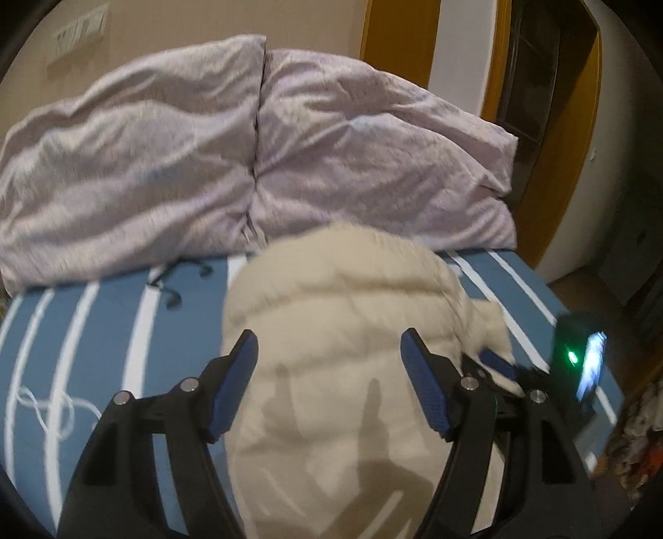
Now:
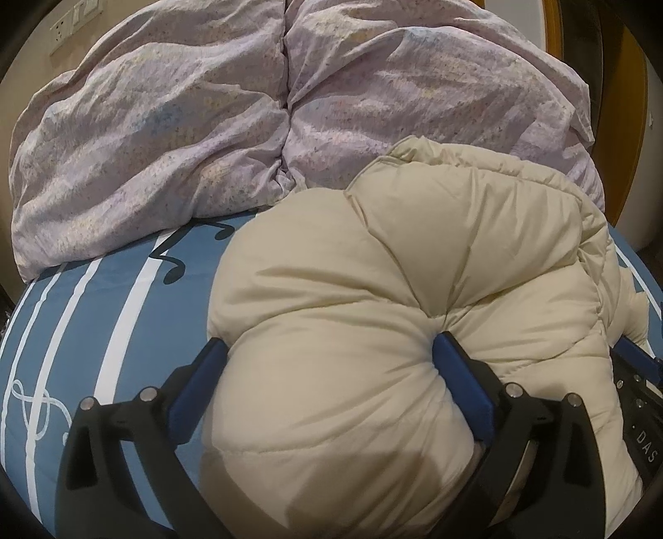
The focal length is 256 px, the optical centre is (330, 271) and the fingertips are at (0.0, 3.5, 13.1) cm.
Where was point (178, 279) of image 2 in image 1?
[178, 306]
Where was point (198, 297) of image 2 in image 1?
[199, 320]
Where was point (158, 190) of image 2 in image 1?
[156, 236]
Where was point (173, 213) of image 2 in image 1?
[164, 253]
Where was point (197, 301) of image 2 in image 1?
[198, 323]
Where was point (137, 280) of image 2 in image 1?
[141, 305]
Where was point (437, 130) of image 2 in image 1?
[361, 203]
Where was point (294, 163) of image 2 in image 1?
[258, 223]
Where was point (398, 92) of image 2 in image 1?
[336, 174]
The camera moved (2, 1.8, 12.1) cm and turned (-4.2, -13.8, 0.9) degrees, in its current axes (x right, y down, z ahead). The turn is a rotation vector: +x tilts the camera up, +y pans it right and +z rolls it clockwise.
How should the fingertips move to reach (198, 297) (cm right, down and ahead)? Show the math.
In image 1: (199, 320)
Lens distortion: too large to triangulate
Estimated depth ~ 19.2 cm
Right of the camera ~ -10.9 cm
Down from the camera ~ 2.1 cm
Offset = (right, down, depth) - fingertips = (-10.9, 2.1, 19.2) - (0.0, 3.5, 13.1) = (-10.9, -1.4, 6.1) cm
If I closed now, would that point be between the fingertips? no
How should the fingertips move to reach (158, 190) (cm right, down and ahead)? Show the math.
In image 1: (156, 236)
Lens distortion: noticeable, but triangulation still works here
With the camera's turn undone = (156, 236) rotated by (4.2, 13.8, -0.9) degrees = (233, 224)
Parallax in x = 233 - 158 = 75 px
Pixels from centre = 233 - 330 = -97 px
Depth = (focal length * move right - pixels from centre * move ahead) / parallax = (256 * 2 - (-97) * 12.1) / 75 = (512 - (-1173.7)) / 75 = 1685.7 / 75 = 22.5 cm
Right of the camera ~ -18.8 cm
Down from the camera ~ -8.8 cm
Offset = (right, down, depth) - fingertips = (-18.8, -8.8, 22.5) - (0.0, 3.5, 13.1) = (-18.8, -12.3, 9.4) cm
If I closed now, would that point be between the fingertips? no
